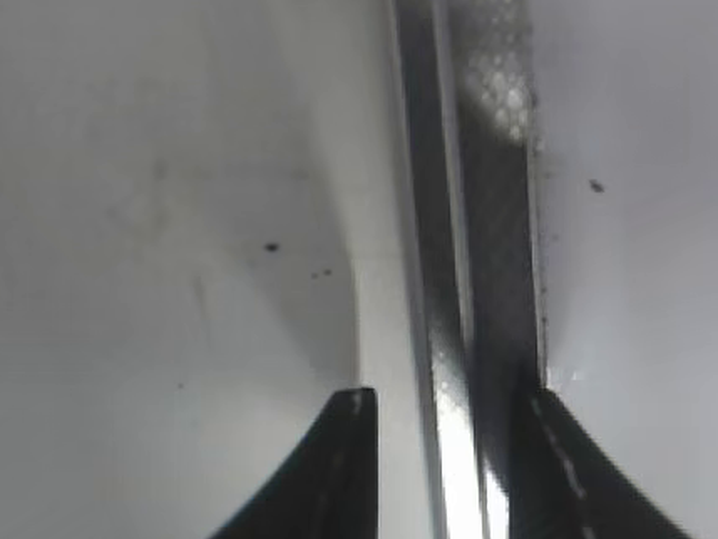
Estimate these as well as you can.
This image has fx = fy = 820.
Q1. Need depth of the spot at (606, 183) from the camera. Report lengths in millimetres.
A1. 114

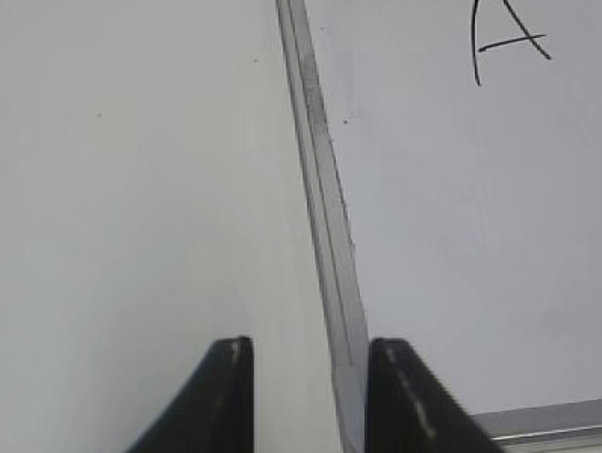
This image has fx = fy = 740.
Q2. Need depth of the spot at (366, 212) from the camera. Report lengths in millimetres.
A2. 428

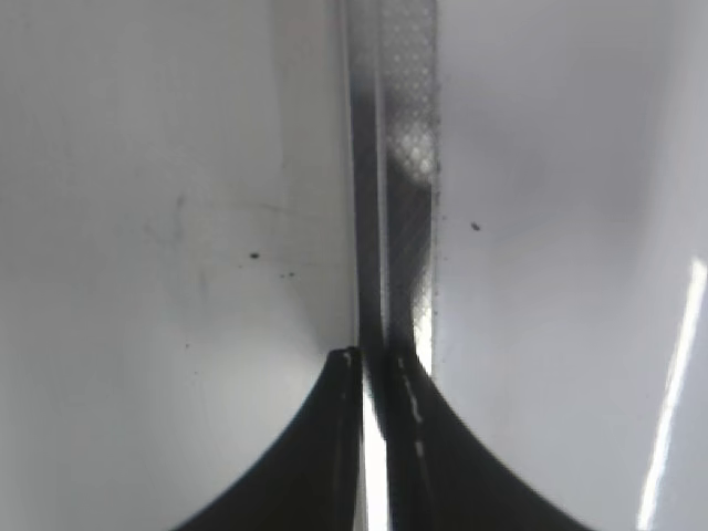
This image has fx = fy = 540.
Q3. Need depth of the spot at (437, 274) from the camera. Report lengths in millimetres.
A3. 124

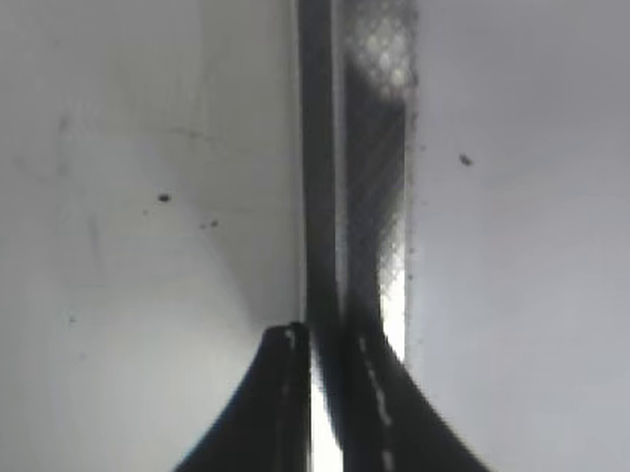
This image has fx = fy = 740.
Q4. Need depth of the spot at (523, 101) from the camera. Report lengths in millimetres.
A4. 115

